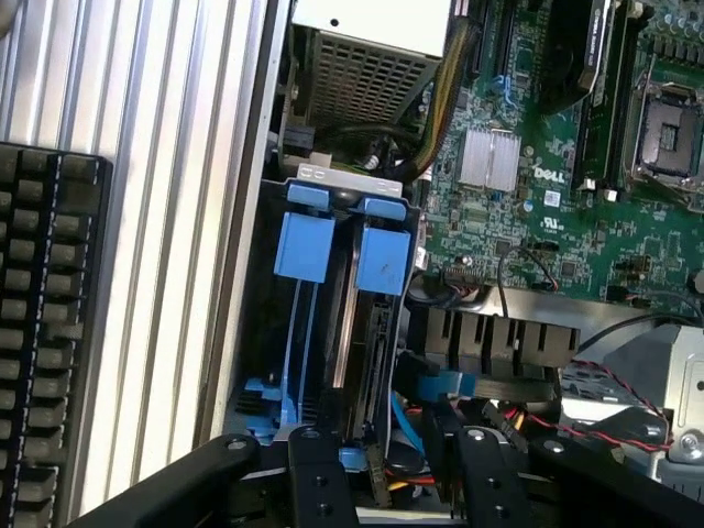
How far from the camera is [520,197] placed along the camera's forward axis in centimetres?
33.7

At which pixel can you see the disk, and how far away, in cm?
(370,296), 18.9 cm

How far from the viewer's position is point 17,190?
27.6 cm

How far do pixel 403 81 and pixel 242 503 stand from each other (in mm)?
181

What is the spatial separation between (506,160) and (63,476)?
15.49 inches

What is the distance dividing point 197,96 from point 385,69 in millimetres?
194

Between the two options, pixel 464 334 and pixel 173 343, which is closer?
pixel 464 334

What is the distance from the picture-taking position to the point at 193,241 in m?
0.33

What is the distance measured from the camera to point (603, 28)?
0.27 m

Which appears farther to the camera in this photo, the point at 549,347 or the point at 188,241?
the point at 188,241

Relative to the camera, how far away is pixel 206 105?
328 millimetres

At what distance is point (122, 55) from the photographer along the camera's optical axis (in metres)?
0.32

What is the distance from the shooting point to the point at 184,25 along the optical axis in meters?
0.33

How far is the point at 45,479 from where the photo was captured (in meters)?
0.29

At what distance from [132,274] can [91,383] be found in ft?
0.28

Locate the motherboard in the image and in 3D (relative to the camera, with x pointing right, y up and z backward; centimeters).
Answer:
(550, 165), at (15.9, 8.3, -34.4)

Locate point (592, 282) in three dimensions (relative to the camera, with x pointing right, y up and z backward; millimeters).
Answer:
(196, -11, -350)

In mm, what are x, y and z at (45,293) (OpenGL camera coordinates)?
(-201, -16, -281)

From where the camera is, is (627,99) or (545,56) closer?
(545,56)
